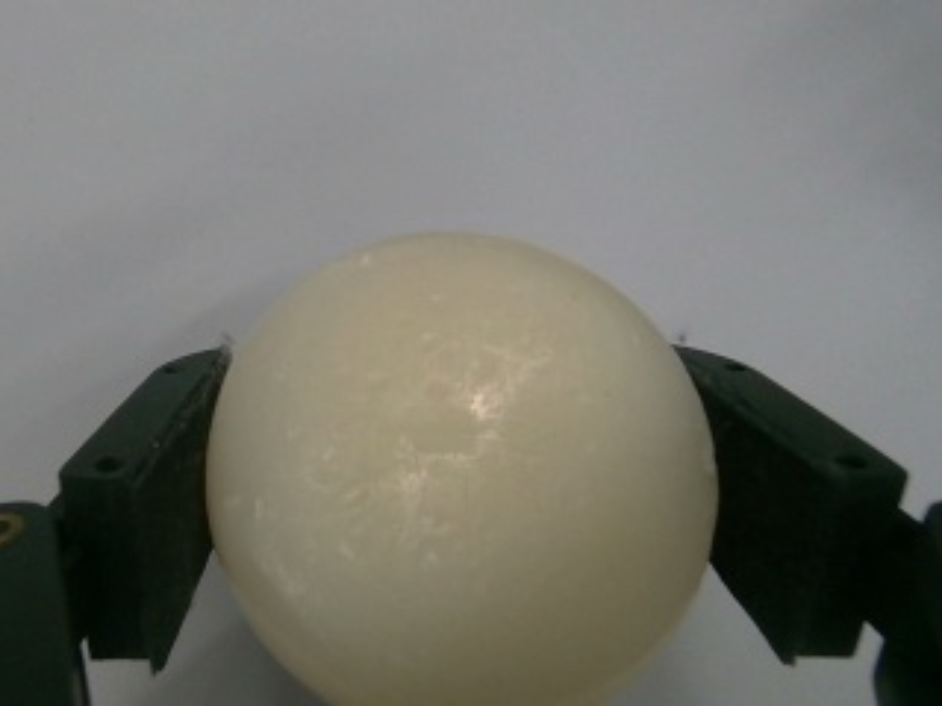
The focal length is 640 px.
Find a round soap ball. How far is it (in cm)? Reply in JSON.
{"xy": [463, 478], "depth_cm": 6.9}
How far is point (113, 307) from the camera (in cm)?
13.4
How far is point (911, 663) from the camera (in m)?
0.062
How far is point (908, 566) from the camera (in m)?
0.064
